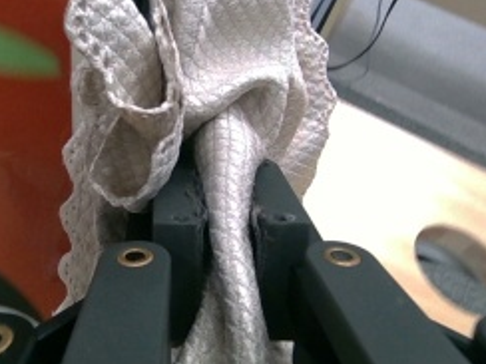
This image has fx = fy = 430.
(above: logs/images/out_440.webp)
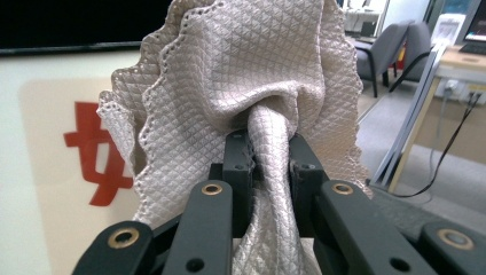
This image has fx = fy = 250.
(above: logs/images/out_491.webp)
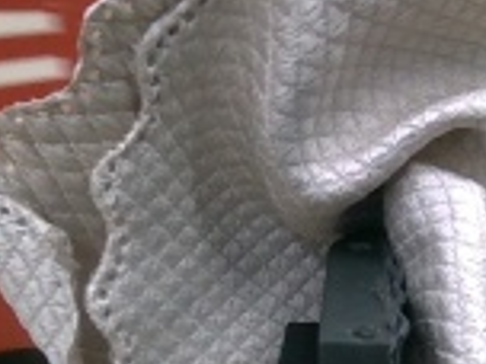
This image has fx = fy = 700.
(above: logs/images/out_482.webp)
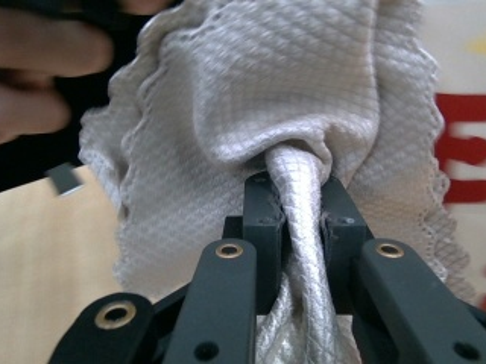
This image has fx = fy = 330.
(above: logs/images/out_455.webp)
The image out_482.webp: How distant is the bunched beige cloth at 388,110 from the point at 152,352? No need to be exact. 4cm.
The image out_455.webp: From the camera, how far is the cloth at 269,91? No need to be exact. 9cm.
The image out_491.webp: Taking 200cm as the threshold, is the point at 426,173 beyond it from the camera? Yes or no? No.
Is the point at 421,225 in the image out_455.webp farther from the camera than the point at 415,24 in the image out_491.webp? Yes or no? No.
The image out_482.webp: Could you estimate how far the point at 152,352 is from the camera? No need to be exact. 9cm.
